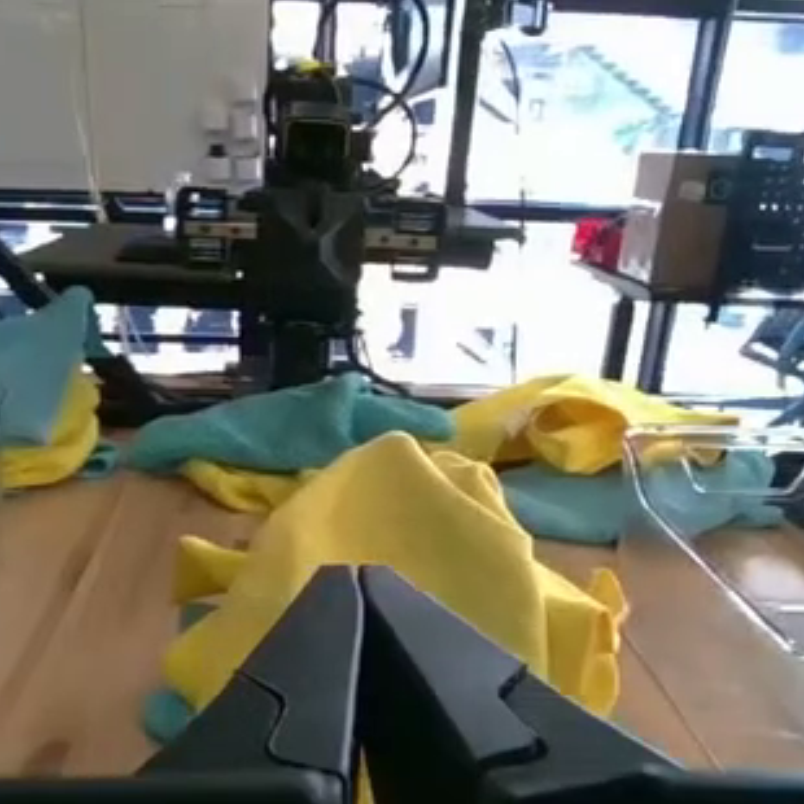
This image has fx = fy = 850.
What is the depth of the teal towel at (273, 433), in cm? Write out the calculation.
True size ≈ 23.1 cm
Edge pixels: (129, 466), (417, 402)
Size in pixels = √((417 - 129)² + (466 - 402)²) = 295 px
Distance from the camera = focal length × true size / size in pixels = 850 × 23.1 / 295 = 66.6 cm
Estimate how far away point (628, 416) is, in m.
0.636
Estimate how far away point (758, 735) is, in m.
0.388
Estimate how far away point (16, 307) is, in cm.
78.6
